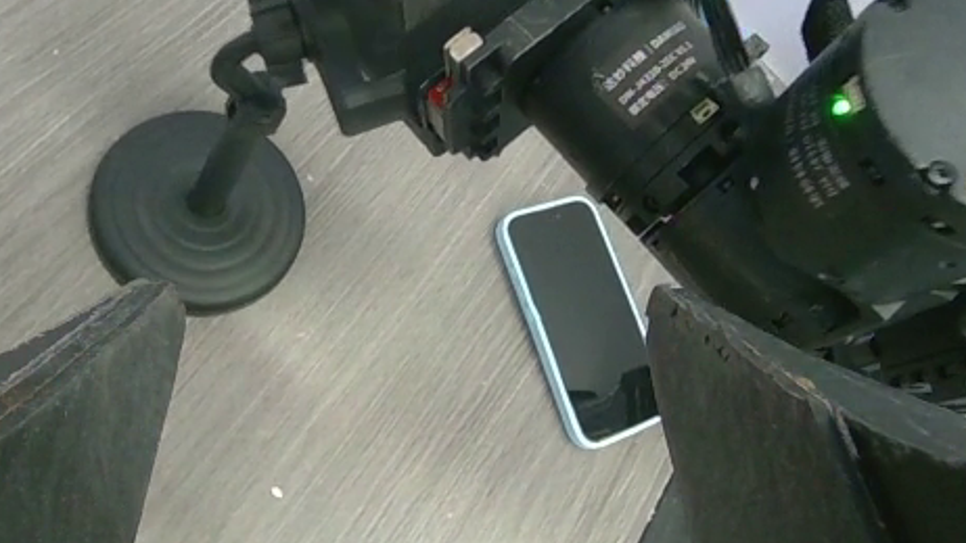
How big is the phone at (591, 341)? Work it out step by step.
Physical span: about 15.0 cm
Edge pixels: (541, 205), (626, 435)
Span in pixels = sqrt((626 - 541)^2 + (435 - 205)^2) = 245 px
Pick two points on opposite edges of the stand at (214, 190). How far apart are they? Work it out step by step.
Physical span: about 10.9 cm
Edge pixels: (151, 119), (285, 271)
Span in pixels = sqrt((285 - 151)^2 + (271 - 119)^2) = 203 px
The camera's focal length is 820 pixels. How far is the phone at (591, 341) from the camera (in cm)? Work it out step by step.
Depth = focal length * physical span / span in pixels = 820 * 15.0 / 245 = 50.2 cm
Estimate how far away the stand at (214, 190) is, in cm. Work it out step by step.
Depth = focal length * physical span / span in pixels = 820 * 10.9 / 203 = 44.0 cm
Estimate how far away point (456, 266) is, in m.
0.50
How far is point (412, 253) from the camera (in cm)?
48.9
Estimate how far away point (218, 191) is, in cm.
40.6
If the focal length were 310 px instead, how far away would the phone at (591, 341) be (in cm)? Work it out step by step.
Depth = focal length * physical span / span in pixels = 310 * 15.0 / 245 = 19.0 cm
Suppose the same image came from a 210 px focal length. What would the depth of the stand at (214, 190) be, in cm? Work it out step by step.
Depth = focal length * physical span / span in pixels = 210 * 10.9 / 203 = 11.3 cm
